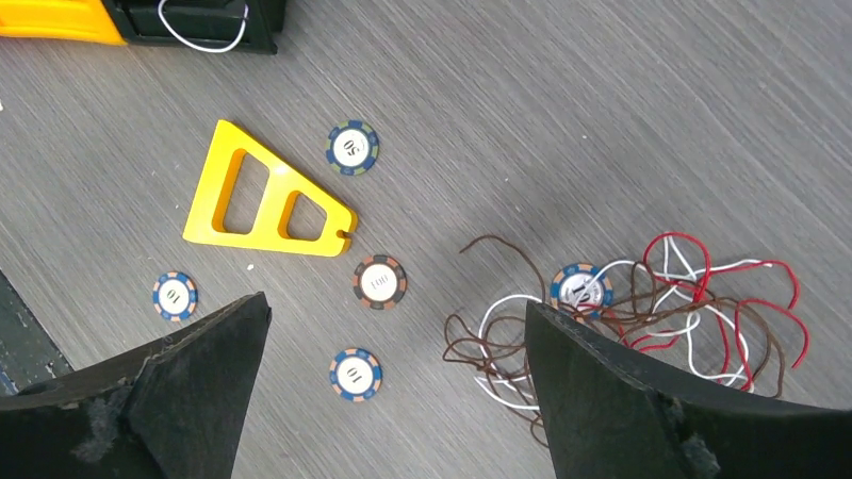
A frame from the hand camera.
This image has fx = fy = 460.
[INFO] the yellow triangle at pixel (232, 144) forward offset from the jaw tips along the gripper's pointing direction: 19.9 cm
[INFO] the yellow bin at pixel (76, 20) camera distance: 33.2 cm
[INFO] the yellow bin side relative to gripper (left/right): Left
[INFO] the yellow triangle horizontal offset from tool tip: 12.4 cm left
